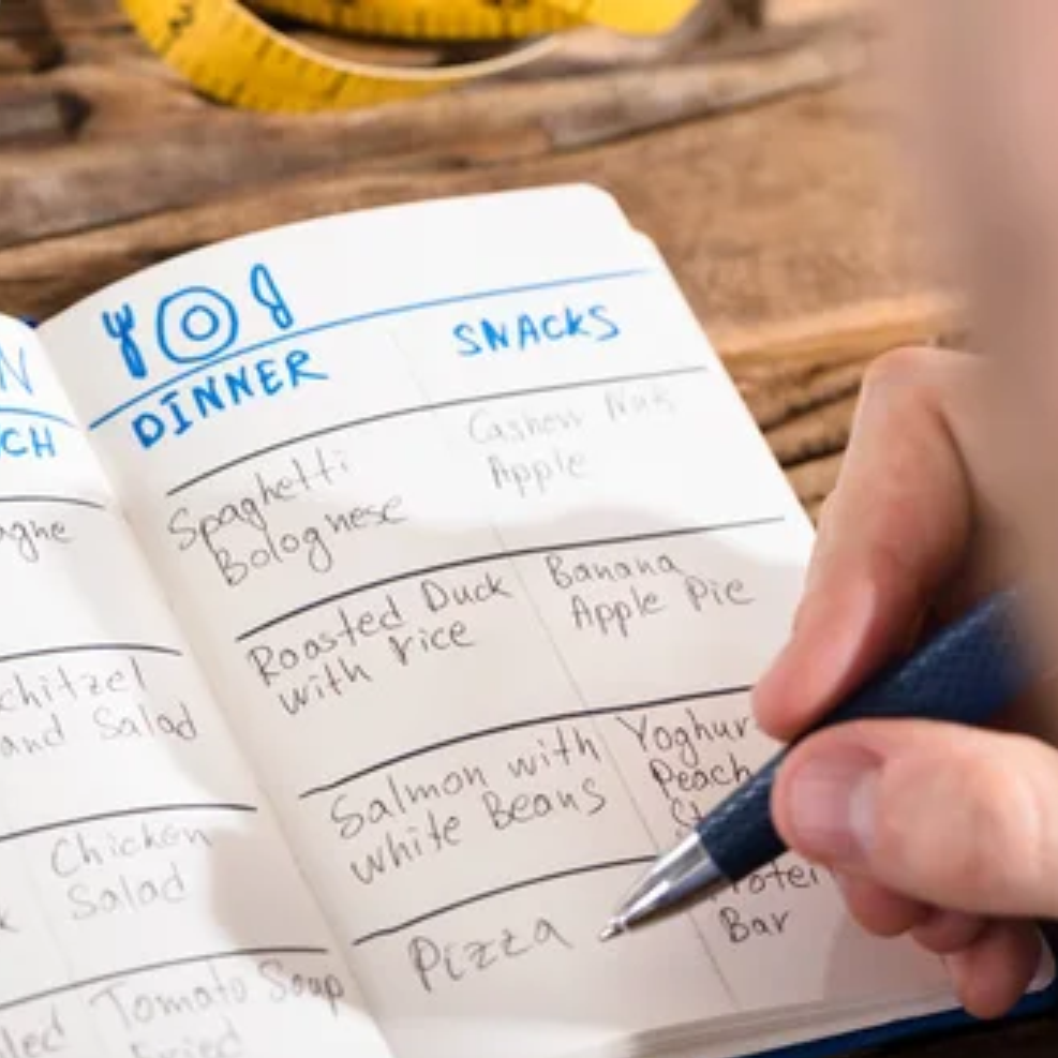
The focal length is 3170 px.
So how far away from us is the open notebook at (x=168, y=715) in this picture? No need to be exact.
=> About 599 mm
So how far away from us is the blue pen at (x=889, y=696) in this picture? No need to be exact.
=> About 559 mm
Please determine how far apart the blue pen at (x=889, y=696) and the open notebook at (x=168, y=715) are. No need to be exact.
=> About 133 mm
